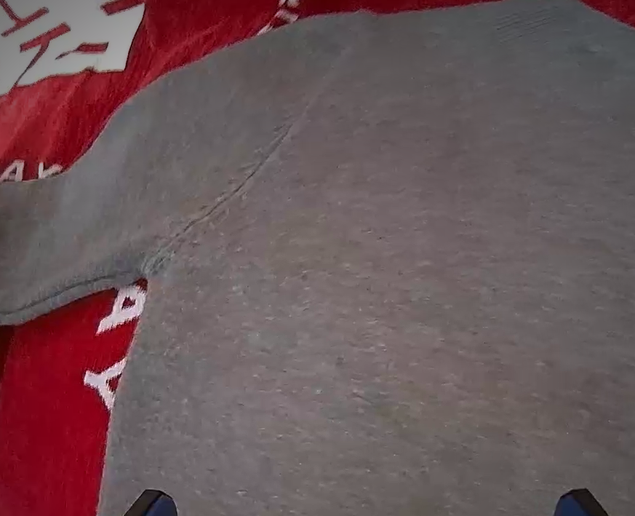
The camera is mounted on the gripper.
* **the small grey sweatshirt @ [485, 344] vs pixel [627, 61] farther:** pixel [627, 61]
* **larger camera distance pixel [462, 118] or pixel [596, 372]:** pixel [462, 118]
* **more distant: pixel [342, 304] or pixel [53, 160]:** pixel [53, 160]
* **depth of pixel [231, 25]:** 10.8 inches
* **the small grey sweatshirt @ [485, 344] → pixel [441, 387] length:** 0.9 inches
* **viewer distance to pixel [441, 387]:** 5.9 inches
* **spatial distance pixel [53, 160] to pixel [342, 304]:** 12.4 inches
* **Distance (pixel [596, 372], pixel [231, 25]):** 11.5 inches
